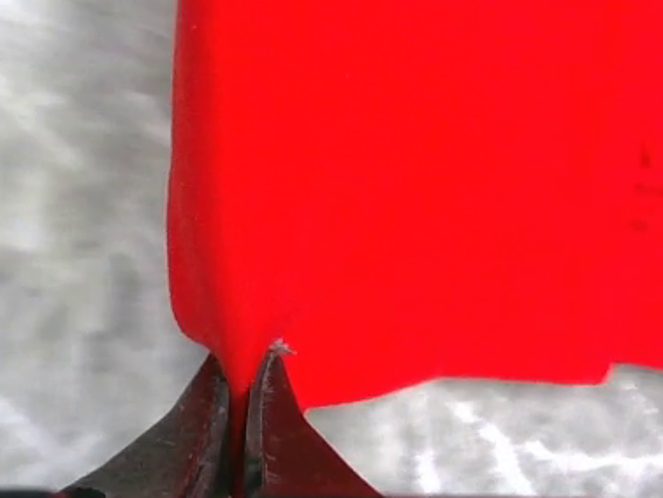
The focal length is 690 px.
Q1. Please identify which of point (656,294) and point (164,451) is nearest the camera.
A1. Point (164,451).

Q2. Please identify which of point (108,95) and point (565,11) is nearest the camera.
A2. Point (108,95).

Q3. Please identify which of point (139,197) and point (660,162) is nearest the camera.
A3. Point (139,197).

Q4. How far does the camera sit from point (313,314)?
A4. Roughly 25 cm.

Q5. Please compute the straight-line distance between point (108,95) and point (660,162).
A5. Roughly 20 cm.

